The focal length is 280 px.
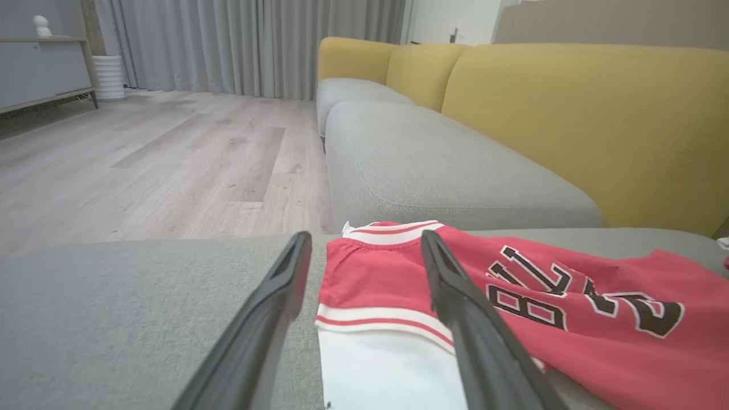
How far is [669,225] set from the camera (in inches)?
22.57

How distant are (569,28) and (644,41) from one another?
1.115 feet

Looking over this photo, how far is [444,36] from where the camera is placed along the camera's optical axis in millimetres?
2106

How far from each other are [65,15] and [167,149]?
6.004 ft

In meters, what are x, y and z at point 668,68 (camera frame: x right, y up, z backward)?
(0.632, 0.308, -0.534)

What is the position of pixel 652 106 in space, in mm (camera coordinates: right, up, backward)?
(605, 231, -549)

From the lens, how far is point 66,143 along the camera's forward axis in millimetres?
1415

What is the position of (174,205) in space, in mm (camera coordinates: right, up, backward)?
(-704, 44, -1023)

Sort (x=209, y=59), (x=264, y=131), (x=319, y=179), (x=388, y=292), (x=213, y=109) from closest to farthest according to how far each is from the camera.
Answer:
1. (x=388, y=292)
2. (x=319, y=179)
3. (x=264, y=131)
4. (x=213, y=109)
5. (x=209, y=59)

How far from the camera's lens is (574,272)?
0.240 metres

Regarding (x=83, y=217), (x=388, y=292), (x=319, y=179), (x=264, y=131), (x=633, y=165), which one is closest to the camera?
(x=388, y=292)

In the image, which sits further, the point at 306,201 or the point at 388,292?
the point at 306,201

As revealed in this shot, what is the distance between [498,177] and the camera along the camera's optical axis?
0.599 m

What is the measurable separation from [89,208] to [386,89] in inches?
67.88

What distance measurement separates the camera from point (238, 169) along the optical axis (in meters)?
1.360

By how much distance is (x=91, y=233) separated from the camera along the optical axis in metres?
0.829

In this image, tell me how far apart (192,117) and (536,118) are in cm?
228.0

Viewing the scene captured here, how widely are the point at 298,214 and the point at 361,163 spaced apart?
19.11 inches

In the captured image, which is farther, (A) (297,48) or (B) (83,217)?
(A) (297,48)

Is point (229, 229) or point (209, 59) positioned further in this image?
point (209, 59)

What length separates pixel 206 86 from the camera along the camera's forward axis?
3.040 m

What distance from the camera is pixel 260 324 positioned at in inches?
2.62

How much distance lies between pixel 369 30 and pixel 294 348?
3577 millimetres
